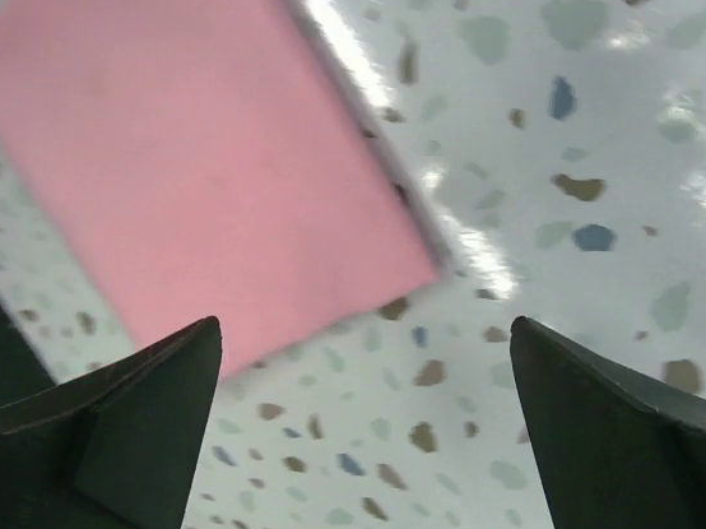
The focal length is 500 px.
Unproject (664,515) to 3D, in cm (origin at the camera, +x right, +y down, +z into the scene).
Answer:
(4.6, 3.7, 7.1)

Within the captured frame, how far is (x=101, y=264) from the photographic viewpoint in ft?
1.114

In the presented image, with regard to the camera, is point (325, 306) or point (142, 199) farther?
point (142, 199)

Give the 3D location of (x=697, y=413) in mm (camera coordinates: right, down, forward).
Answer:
(54, 23, 76)

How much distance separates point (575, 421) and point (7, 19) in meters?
0.375

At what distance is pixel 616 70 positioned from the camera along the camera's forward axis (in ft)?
0.589

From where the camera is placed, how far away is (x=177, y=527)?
0.117 metres

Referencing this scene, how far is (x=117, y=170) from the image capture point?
1.002 ft

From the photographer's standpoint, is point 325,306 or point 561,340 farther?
point 325,306

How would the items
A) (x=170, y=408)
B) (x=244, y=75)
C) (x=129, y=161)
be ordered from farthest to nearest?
(x=129, y=161) > (x=244, y=75) > (x=170, y=408)

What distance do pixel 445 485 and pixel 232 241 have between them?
179mm

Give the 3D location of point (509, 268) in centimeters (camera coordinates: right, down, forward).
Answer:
(6.9, 0.2, 22.0)

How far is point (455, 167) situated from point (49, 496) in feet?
0.610

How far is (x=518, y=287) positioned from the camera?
0.725 ft

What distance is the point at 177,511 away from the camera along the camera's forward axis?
0.116 meters

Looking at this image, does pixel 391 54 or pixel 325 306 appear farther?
pixel 325 306

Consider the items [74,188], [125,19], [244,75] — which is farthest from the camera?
[74,188]

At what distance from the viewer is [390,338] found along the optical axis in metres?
0.260

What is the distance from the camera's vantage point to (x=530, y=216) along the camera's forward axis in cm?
20.9

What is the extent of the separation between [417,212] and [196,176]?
12.7 centimetres

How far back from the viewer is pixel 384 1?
0.209 meters

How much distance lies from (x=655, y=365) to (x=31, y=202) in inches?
15.56

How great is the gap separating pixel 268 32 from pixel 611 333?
206mm
